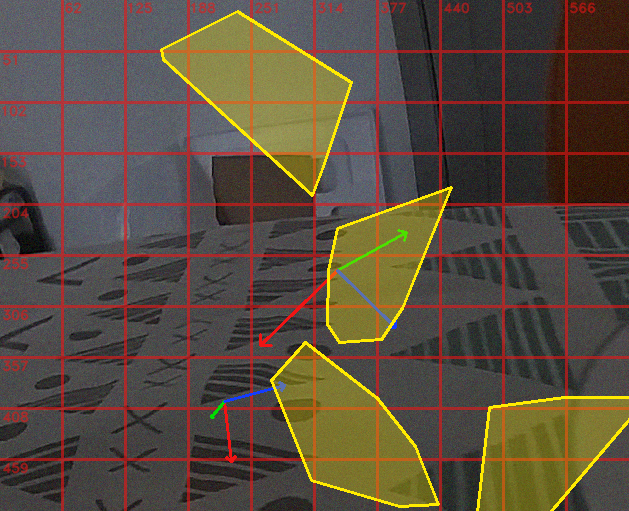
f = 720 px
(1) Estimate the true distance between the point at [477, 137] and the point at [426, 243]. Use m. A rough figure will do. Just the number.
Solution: 1.3
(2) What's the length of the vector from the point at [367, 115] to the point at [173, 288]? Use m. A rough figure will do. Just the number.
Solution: 1.3
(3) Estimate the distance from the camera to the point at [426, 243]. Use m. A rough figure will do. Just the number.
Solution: 0.4
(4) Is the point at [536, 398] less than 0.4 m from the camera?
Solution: Yes.
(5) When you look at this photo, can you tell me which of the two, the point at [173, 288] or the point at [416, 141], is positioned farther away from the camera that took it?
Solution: point at [416, 141]
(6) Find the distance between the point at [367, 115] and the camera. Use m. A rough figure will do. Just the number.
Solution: 1.6
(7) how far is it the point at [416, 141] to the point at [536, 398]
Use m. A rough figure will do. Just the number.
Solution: 1.4
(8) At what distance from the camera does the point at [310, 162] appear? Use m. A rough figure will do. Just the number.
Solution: 1.7
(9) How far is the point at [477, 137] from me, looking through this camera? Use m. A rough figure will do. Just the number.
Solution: 1.6
